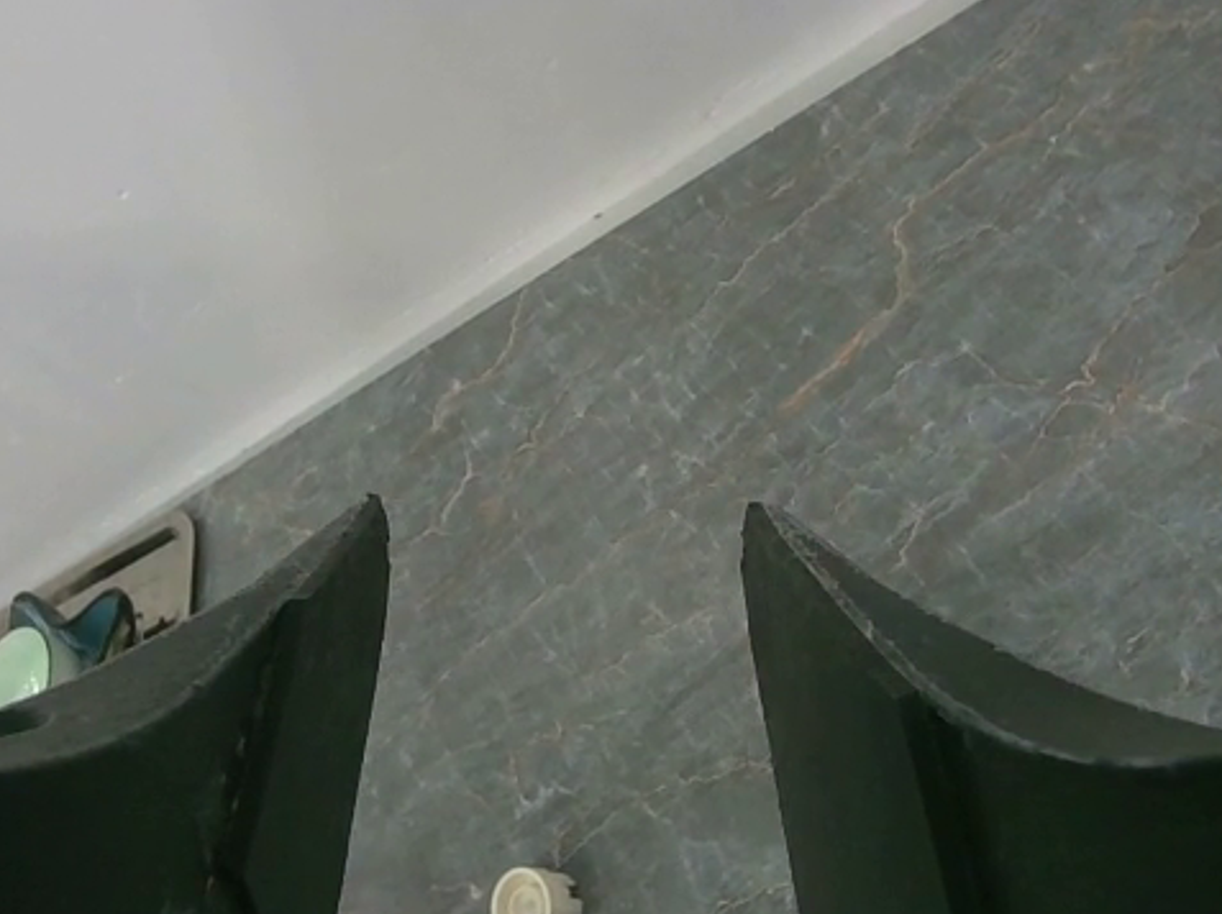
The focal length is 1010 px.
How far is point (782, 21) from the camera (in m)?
0.55
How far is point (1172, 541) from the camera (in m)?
0.37
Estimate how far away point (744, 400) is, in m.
0.50
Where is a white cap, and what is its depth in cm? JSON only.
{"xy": [536, 910], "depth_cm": 43.4}
